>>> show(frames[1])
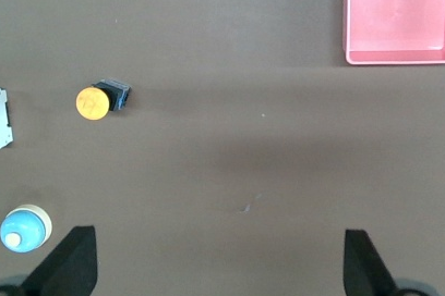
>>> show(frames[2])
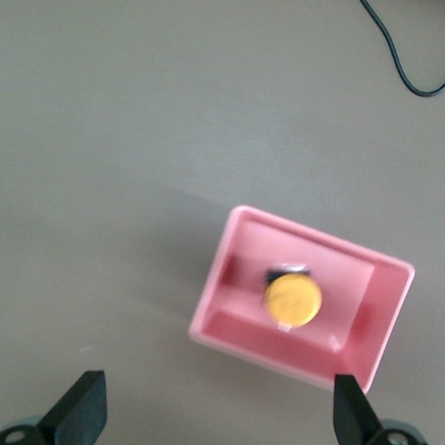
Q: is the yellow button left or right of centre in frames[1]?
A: left
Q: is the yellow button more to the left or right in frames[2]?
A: right
